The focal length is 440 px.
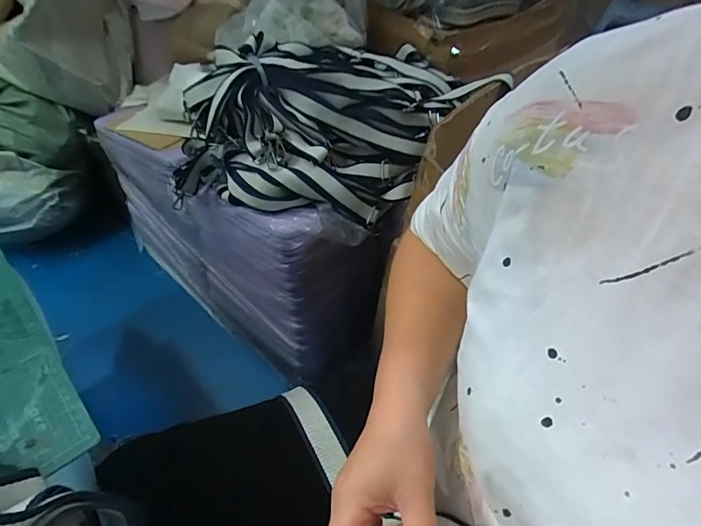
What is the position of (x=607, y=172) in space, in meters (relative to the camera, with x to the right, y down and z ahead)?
(0.128, -0.045, 0.217)

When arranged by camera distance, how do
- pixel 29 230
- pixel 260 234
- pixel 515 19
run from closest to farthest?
pixel 260 234
pixel 515 19
pixel 29 230

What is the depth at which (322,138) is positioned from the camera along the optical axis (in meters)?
0.786

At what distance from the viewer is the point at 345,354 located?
107.9 centimetres

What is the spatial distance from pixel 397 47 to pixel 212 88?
41.6 cm

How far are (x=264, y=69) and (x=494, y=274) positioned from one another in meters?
0.660

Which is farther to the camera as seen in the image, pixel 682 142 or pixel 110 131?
pixel 110 131

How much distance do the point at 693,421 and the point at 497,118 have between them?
0.651 feet

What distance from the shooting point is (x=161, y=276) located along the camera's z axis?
1.516 metres

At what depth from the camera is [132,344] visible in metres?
1.173

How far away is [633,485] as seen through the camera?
0.650 ft

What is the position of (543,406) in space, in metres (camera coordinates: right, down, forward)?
(0.100, 0.074, 0.226)

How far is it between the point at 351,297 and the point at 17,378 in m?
0.728

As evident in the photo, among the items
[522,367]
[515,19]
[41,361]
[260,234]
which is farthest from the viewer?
[515,19]

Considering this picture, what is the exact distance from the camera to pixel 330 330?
1011mm

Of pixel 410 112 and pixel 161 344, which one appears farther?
pixel 161 344

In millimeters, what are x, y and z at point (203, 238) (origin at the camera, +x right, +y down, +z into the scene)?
(-344, -59, 1023)

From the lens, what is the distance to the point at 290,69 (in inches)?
31.50

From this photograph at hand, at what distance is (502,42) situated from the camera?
100.1 cm

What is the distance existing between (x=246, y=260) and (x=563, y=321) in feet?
2.525

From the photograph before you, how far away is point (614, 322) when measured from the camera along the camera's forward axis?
0.211 metres

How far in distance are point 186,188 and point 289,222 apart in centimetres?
25.9

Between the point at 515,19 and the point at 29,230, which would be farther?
the point at 29,230
